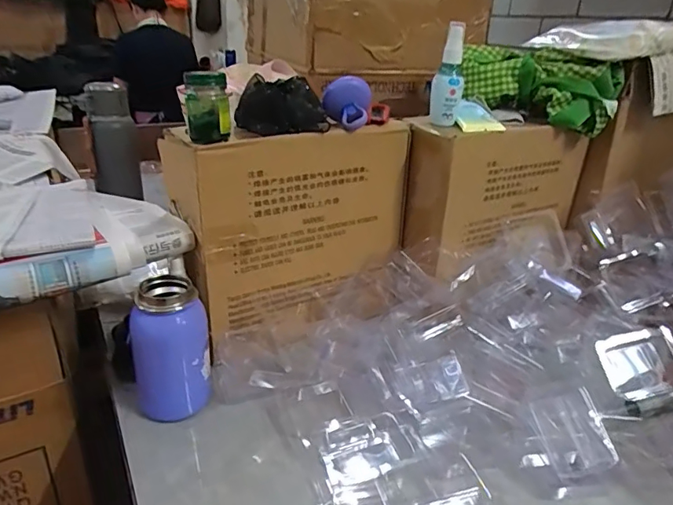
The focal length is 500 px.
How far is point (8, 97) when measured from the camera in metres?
1.518

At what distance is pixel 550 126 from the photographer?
688 mm

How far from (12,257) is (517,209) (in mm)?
621

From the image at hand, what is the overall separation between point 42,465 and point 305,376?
35.7 cm

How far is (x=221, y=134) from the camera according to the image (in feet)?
1.697

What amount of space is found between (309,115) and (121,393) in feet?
1.252

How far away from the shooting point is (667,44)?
655 millimetres

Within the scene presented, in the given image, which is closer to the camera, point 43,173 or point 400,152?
point 400,152

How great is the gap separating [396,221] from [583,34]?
0.353m

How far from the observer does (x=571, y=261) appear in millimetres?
662

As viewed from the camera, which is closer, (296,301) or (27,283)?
(27,283)

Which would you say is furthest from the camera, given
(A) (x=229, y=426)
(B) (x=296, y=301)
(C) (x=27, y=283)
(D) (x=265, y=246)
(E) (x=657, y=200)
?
(E) (x=657, y=200)

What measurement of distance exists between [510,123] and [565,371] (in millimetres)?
325

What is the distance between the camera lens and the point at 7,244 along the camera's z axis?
0.469 meters

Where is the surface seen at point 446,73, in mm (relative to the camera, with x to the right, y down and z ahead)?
(137, -223, 621)

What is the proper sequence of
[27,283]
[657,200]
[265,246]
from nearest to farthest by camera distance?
[27,283], [265,246], [657,200]

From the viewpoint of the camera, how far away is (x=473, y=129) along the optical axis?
0.635 metres

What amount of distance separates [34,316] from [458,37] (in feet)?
1.927

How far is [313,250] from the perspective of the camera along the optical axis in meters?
0.632

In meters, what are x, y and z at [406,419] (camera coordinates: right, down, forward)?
(0.072, 0.173, 0.517)

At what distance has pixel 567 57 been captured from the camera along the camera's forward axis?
2.240 ft

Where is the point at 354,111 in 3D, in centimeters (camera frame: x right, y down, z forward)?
(2.2, -17.3, 61.1)

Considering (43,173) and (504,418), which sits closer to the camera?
(504,418)
